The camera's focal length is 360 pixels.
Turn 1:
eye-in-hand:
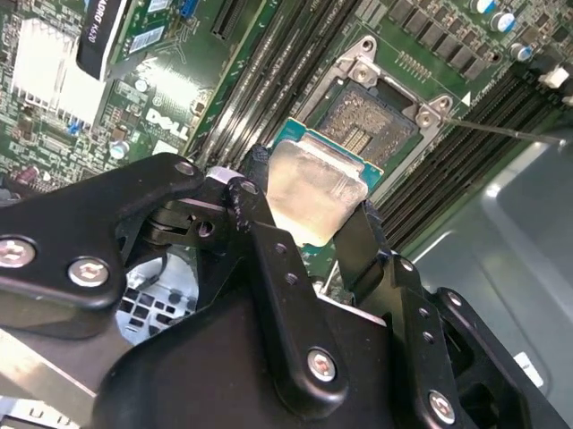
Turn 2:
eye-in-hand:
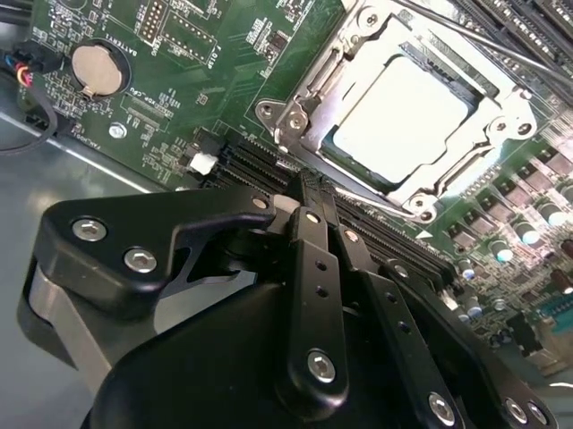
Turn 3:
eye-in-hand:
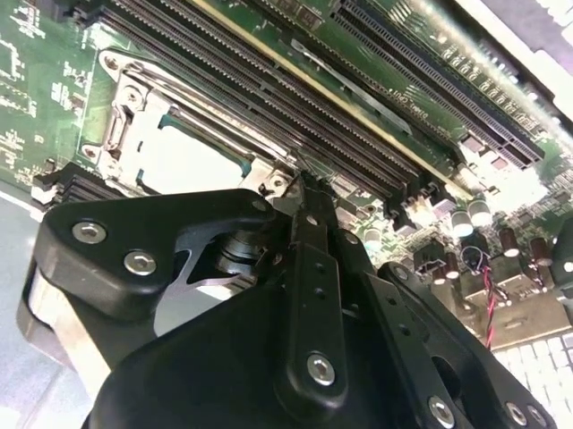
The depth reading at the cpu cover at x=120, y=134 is 15.7 cm.
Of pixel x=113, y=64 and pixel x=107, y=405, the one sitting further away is pixel x=113, y=64.
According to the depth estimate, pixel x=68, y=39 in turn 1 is 17.9 cm from the camera.
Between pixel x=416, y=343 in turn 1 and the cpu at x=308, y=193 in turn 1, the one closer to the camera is pixel x=416, y=343 in turn 1.
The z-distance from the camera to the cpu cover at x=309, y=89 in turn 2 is 14.0 cm.
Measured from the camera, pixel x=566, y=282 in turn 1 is 16.4 cm away.
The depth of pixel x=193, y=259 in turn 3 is 9.6 cm.
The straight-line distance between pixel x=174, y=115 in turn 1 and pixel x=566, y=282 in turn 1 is 22.0 cm.
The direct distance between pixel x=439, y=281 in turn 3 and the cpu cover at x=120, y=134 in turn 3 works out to 16.7 cm.
